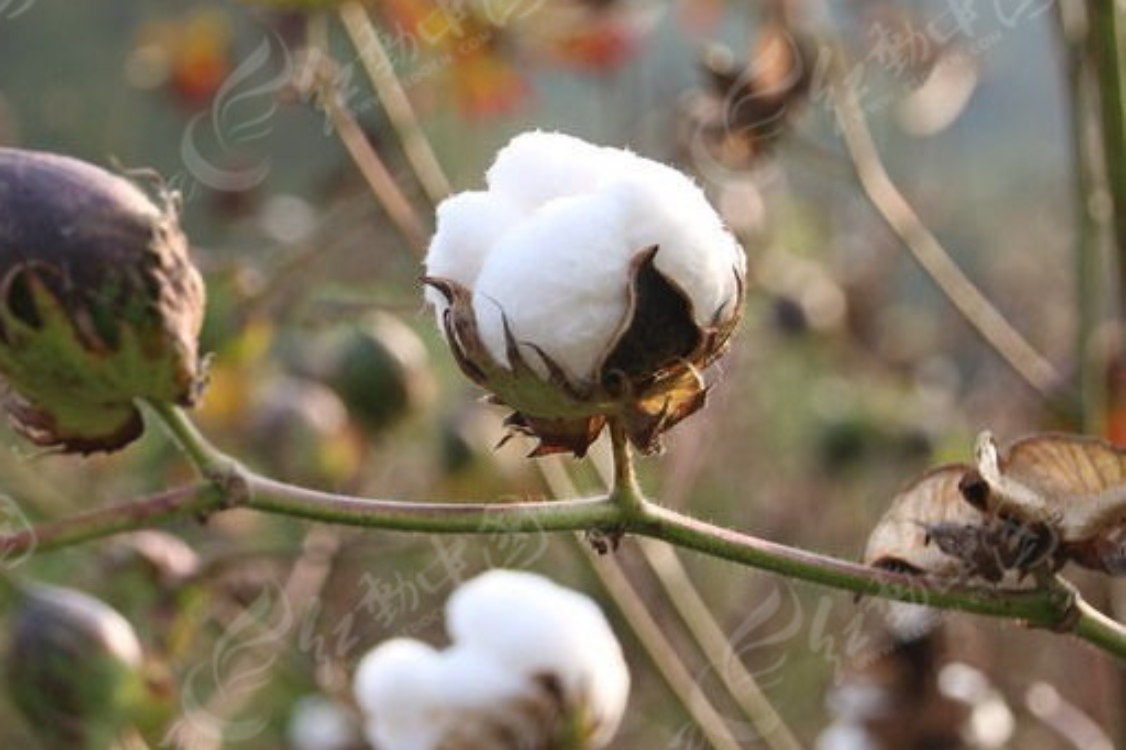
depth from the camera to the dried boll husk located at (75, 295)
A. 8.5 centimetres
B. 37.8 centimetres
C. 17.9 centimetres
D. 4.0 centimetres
B. 37.8 centimetres
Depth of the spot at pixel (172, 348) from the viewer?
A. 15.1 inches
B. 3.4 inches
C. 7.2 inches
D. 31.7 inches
A. 15.1 inches
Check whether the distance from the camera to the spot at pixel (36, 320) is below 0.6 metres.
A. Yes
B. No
A. Yes
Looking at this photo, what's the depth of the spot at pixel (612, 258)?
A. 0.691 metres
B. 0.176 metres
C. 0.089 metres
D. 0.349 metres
D. 0.349 metres
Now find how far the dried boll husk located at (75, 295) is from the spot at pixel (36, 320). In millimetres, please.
6 millimetres
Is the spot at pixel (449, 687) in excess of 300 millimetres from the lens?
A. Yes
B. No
A. Yes
